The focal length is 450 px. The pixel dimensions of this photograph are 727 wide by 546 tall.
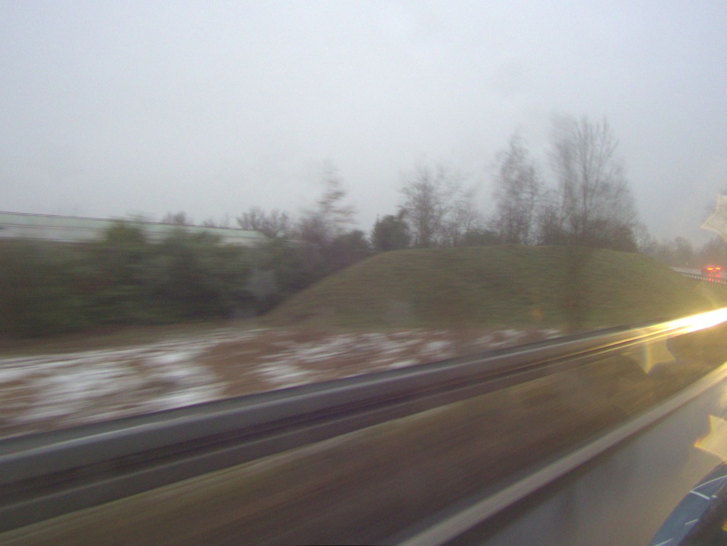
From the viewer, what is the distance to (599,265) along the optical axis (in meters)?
25.8

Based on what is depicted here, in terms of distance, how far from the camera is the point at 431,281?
23.8 metres

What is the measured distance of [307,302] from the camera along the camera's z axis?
22.8 meters

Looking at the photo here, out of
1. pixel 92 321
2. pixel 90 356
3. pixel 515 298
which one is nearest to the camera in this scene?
pixel 90 356

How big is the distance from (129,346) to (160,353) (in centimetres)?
250

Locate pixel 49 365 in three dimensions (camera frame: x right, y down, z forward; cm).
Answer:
(-889, 250, 1239)

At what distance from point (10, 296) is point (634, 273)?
3013 cm

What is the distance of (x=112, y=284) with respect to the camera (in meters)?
20.1

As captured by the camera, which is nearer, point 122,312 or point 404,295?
point 122,312

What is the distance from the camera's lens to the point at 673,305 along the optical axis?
24244 millimetres

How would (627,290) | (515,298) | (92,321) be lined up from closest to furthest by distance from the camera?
(92,321), (515,298), (627,290)

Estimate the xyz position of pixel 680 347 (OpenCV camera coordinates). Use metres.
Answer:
(6.51, 1.48, 9.63)

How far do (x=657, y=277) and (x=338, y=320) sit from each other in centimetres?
1962

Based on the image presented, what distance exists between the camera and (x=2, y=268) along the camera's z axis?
1566cm

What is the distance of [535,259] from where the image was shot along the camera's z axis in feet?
87.2

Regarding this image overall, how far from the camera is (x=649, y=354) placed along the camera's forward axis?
29.4ft

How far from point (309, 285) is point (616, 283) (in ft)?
56.9

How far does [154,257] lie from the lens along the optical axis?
71.5ft

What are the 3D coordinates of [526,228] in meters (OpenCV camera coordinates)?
(12.48, -3.29, 35.26)

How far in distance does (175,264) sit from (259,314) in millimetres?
5807

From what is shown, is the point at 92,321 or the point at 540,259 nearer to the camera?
the point at 92,321

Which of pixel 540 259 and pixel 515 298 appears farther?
pixel 540 259

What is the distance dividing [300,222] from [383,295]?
11400 mm
